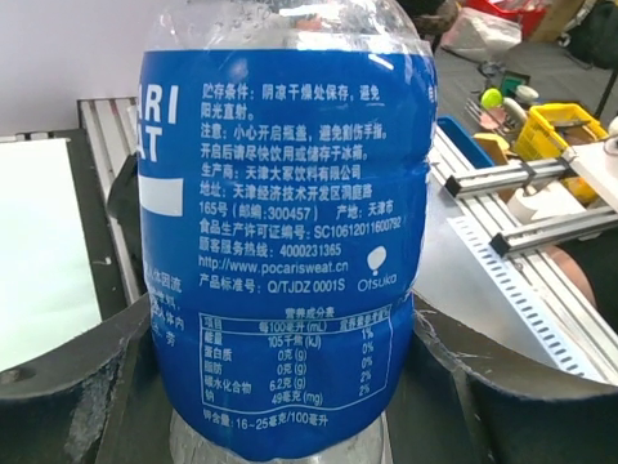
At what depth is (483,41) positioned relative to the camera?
119.03 inches

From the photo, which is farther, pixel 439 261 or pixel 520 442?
pixel 439 261

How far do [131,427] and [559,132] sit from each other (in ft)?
8.72

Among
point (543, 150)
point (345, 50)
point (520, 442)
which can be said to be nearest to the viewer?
point (520, 442)

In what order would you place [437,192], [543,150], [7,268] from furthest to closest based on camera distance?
[543,150], [437,192], [7,268]

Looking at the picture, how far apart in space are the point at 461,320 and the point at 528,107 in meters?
2.38

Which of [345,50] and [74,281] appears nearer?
[345,50]

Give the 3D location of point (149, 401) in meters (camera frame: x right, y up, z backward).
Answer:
(-0.031, -0.033, -0.098)

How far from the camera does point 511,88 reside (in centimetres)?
279.2

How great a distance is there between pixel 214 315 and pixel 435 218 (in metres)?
0.71

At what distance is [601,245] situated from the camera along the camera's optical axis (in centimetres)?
84.7

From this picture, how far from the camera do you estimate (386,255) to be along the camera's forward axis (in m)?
0.09

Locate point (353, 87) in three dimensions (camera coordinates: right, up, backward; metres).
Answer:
(0.007, 0.023, -0.081)

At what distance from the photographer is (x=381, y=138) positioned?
8.5cm

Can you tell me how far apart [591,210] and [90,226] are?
0.77m

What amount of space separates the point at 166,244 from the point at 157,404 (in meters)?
0.04

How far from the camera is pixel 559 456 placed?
53mm

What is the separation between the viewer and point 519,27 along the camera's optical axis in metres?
3.17

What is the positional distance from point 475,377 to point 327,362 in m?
0.03

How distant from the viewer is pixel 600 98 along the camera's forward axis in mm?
3125

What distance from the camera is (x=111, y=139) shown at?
2.270 feet

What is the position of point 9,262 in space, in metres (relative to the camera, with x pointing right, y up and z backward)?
(-0.327, -0.033, -0.535)

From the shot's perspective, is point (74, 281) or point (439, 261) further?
point (439, 261)
